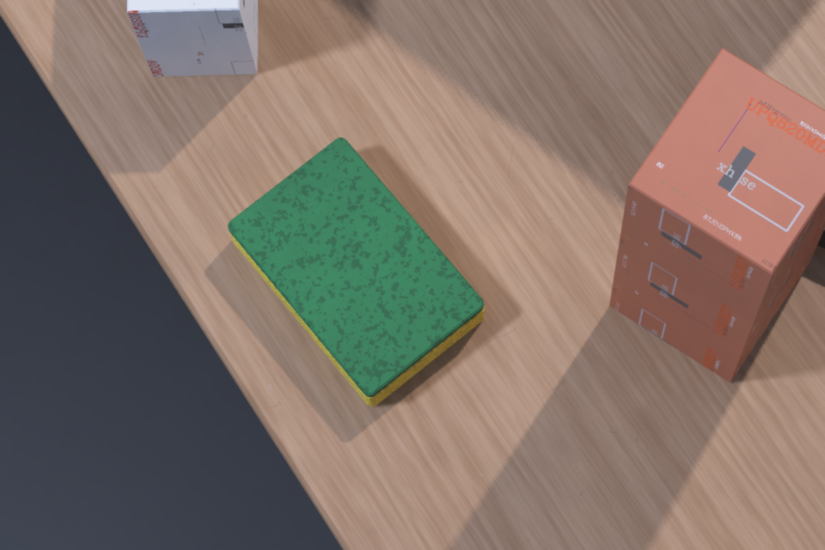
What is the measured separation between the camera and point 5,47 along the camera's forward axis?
213.7 cm

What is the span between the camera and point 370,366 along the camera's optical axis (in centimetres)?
112.8

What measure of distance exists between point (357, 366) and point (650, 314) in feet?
0.471

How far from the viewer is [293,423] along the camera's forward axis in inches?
45.22

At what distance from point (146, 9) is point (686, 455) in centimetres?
33.8

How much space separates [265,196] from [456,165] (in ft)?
0.328

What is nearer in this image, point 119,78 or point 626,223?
point 626,223

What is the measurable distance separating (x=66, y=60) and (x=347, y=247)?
7.33 inches

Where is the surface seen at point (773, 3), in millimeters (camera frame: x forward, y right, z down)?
(1200, 185, -139)

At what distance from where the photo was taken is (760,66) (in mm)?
1191

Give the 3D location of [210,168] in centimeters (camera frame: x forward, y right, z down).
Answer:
(118.7, -10.2, -5.4)

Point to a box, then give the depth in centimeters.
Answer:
[723,216], 97.0 centimeters

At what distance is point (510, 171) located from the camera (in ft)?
3.873

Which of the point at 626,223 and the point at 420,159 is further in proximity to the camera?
the point at 420,159

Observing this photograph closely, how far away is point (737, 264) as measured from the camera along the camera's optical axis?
978 mm

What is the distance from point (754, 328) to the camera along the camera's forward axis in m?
1.065

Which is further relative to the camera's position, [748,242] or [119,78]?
[119,78]

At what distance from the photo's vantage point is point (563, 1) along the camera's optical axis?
120.5cm
